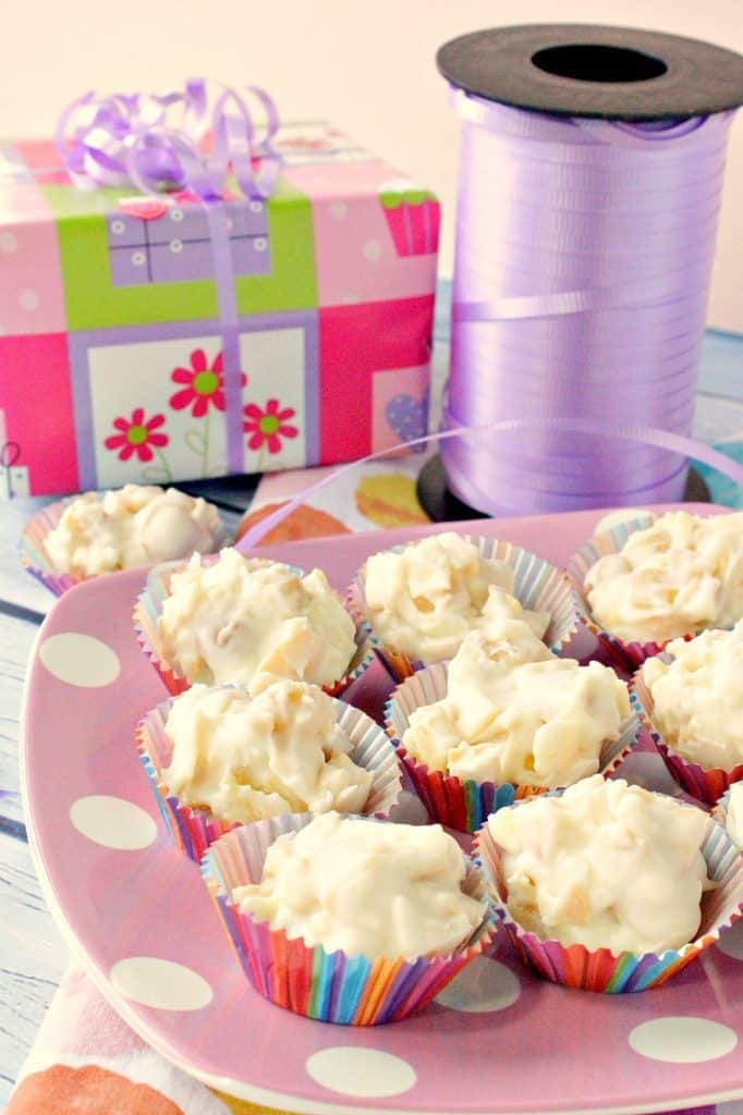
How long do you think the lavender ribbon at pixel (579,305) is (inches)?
3.9 in.
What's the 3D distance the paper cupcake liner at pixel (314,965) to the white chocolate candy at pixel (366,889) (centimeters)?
1.8 cm.
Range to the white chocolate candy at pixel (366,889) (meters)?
0.437 m.
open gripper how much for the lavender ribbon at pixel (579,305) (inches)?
2.5 in.
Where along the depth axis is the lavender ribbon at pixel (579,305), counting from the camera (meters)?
0.564 m.
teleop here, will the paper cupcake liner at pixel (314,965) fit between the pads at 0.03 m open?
No.
